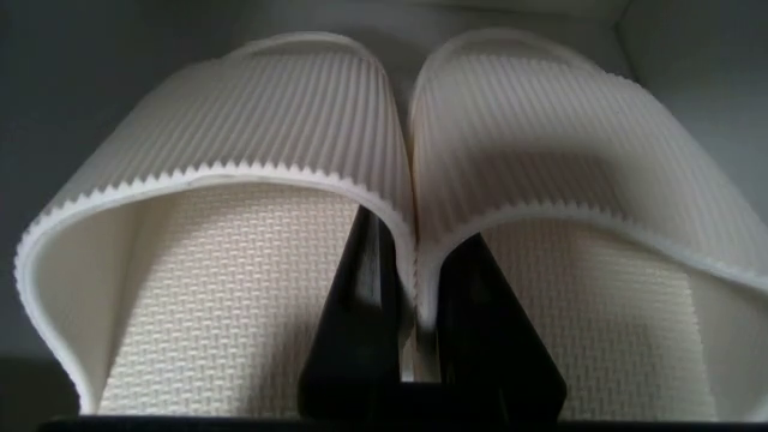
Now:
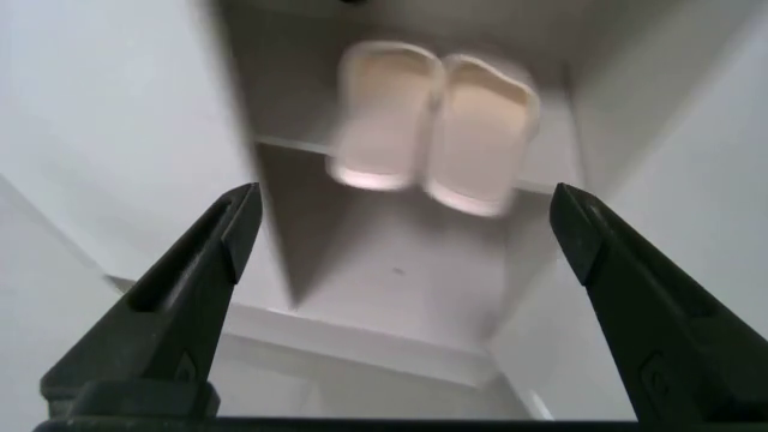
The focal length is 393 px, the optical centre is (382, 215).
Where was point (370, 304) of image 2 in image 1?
out of view
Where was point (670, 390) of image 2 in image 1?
on the gripper
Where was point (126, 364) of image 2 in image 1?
on the gripper
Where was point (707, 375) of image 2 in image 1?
on the gripper
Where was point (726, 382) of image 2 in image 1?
on the gripper
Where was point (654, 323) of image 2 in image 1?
on the gripper
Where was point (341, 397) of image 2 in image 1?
out of view
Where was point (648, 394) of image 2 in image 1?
on the gripper
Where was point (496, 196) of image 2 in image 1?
out of view
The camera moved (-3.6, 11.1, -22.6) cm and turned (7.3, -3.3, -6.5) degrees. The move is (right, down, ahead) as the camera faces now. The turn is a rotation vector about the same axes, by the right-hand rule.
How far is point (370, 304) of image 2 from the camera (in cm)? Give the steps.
In image 1: out of view, so can't triangulate
Estimated depth ≈ 49.7 cm
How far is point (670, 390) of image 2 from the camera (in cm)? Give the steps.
In image 1: it moves with the camera, so can't triangulate
Estimated depth ≈ 7.5 cm
